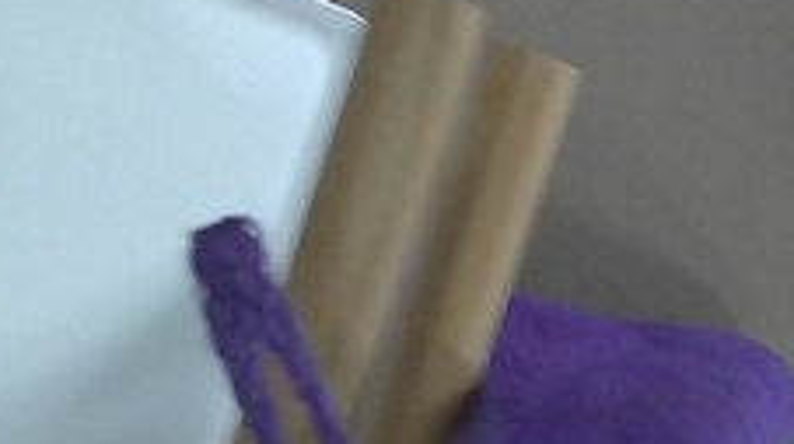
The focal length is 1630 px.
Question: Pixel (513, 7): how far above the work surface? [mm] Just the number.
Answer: 0

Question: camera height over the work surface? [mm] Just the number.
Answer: 312

